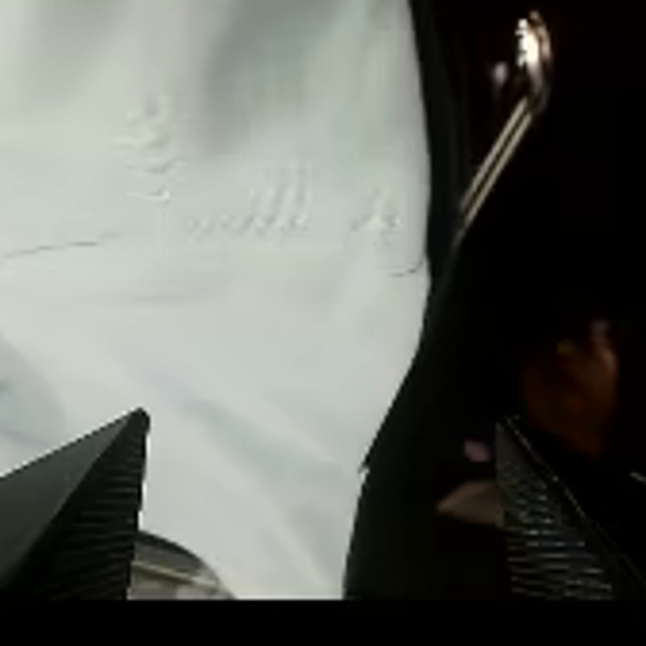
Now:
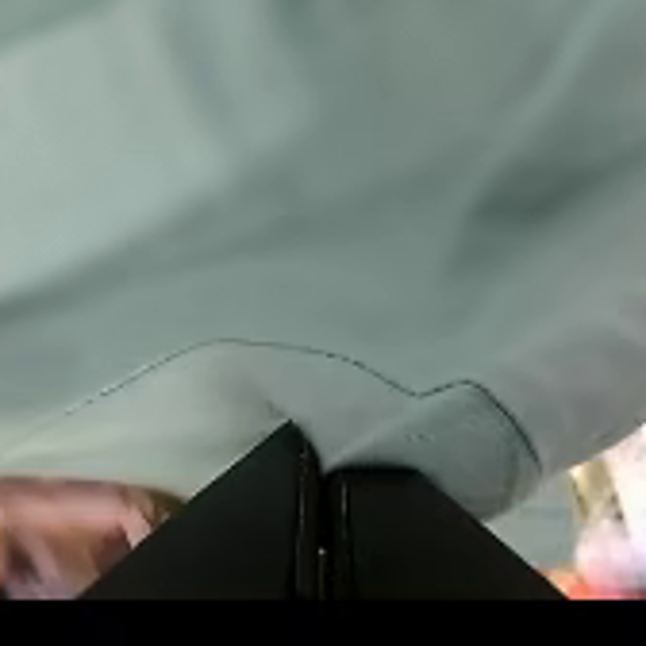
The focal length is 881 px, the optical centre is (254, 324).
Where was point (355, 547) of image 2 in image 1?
on the gripper
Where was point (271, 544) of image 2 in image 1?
on the gripper
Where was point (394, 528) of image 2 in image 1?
on the gripper
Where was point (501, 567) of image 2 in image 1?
on the gripper
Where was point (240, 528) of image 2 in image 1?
on the gripper
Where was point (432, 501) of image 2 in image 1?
on the gripper
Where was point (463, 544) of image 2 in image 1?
on the gripper
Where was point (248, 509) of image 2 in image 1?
on the gripper
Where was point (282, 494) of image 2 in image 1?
on the gripper
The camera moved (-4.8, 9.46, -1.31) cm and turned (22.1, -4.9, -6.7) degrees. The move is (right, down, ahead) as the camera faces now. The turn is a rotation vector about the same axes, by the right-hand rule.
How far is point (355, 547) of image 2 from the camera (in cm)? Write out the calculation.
Match in image 1: it moves with the camera, so can't triangulate
Estimated depth ≈ 11.1 cm
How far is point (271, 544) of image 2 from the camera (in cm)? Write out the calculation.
Match in image 1: it moves with the camera, so can't triangulate
Estimated depth ≈ 11.1 cm
